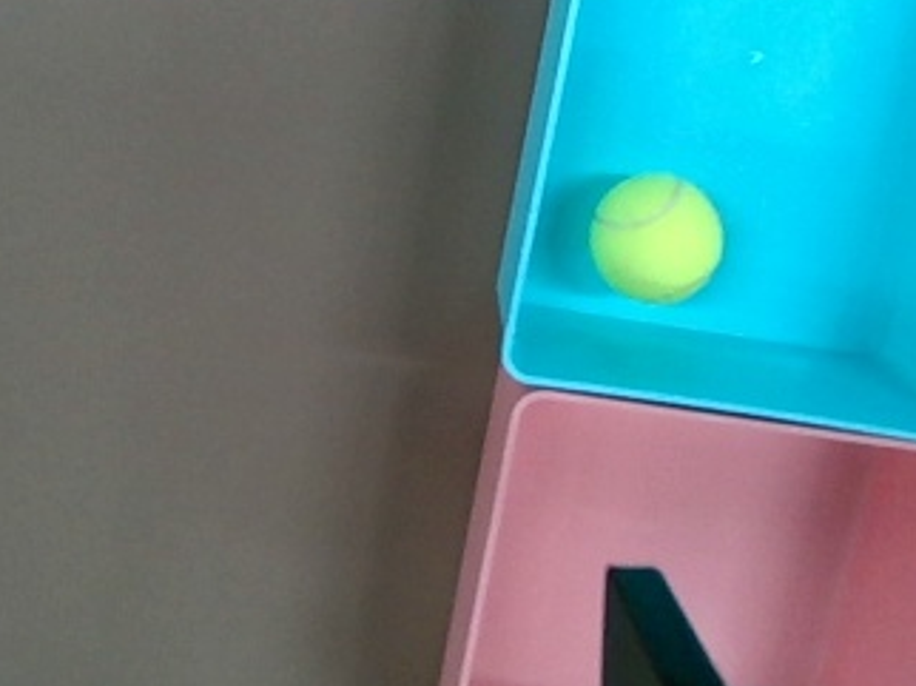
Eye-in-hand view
width of the ball in scene: 6.6 centimeters
the ball camera depth: 54.1 centimeters
